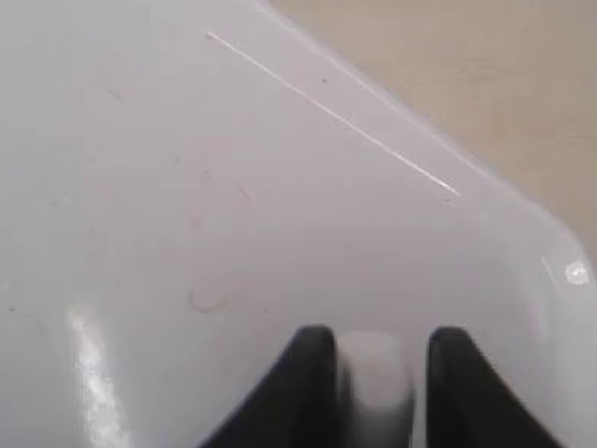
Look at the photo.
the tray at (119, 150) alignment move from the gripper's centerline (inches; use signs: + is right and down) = -3, 0
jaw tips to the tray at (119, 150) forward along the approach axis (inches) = 3
